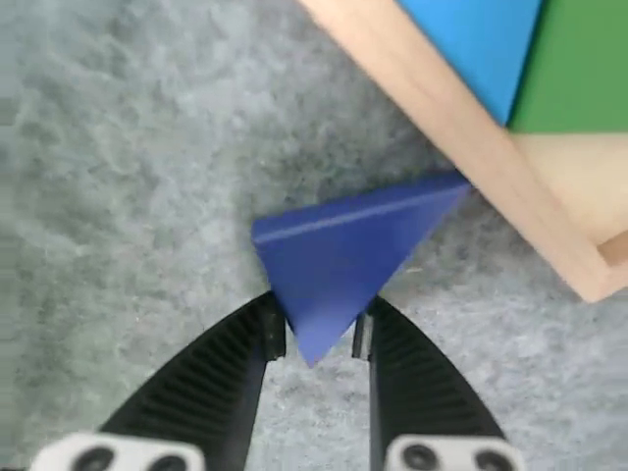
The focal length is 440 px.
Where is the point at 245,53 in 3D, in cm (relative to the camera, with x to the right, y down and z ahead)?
(-1.3, -3.5, 9.0)

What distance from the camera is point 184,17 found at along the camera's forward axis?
8.5 centimetres

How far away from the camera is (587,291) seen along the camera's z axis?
121mm

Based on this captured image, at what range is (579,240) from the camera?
0.111 m

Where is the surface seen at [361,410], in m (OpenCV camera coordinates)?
(0.020, 0.069, 0.171)

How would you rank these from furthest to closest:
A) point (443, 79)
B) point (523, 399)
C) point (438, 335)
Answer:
1. point (523, 399)
2. point (438, 335)
3. point (443, 79)

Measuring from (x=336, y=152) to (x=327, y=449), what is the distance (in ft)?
0.456

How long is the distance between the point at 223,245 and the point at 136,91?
0.144ft

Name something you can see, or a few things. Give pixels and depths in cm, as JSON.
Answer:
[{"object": "tray", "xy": [451, 118], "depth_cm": 8.9}, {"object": "blue triangle", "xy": [343, 250], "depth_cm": 10.7}]

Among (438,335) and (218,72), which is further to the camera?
(438,335)

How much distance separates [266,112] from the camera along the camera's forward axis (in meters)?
0.097

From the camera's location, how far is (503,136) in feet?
0.306

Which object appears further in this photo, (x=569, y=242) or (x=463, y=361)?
(x=463, y=361)

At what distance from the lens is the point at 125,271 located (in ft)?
0.404

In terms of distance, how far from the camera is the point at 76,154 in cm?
10.1

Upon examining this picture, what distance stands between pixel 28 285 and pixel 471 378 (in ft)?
0.479

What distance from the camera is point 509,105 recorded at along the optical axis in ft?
0.291

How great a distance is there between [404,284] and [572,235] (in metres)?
0.044
